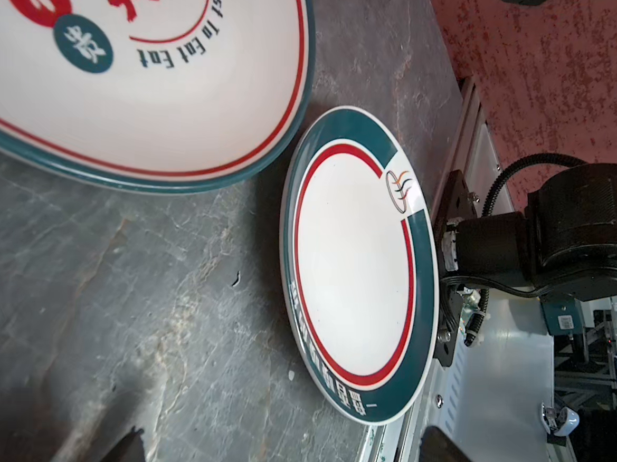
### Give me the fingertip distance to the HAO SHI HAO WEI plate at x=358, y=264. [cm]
15.0 cm.

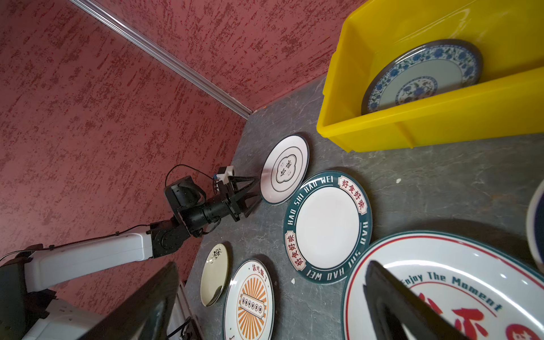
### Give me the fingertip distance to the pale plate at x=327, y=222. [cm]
26.8 cm.

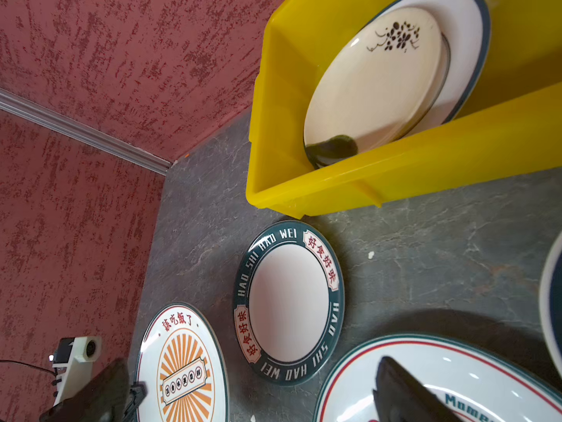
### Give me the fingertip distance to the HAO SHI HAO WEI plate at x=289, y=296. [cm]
23.9 cm.

